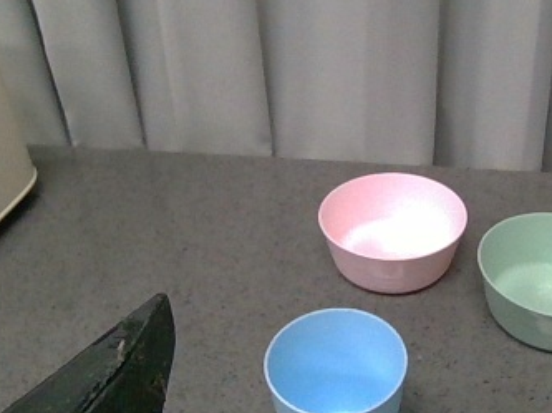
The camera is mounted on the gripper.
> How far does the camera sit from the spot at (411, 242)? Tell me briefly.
564 mm from the camera.
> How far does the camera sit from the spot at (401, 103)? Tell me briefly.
642 mm from the camera.
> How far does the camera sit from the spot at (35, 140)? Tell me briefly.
773 mm from the camera.
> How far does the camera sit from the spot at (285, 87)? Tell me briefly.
675 mm from the camera.
